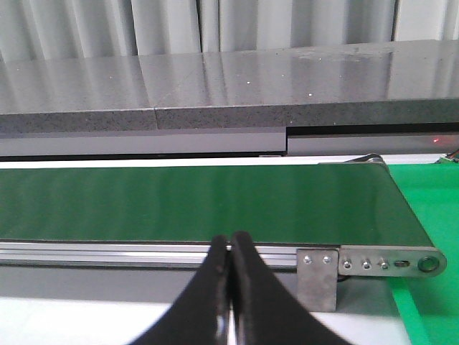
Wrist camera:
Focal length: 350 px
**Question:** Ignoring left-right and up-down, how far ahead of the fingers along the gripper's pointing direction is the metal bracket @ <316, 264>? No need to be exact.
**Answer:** Around 14 cm to go.

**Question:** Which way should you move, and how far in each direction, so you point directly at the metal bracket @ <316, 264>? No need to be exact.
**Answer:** 7 cm to the right and 11 cm down in the gripper's frame.

